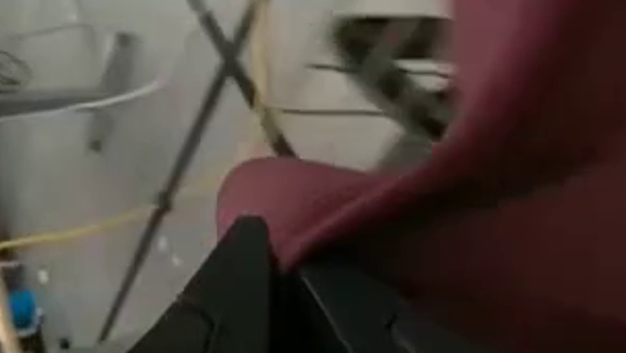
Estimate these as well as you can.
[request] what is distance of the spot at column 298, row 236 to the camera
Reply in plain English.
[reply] The photo places the spot at column 298, row 236 at a depth of 0.1 meters.
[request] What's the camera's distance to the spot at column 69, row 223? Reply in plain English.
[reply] Relative to the camera, the spot at column 69, row 223 sits at a depth of 3.5 meters.
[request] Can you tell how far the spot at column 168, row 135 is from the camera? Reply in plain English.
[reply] Judging by eye, the spot at column 168, row 135 is 2.5 meters from the camera.
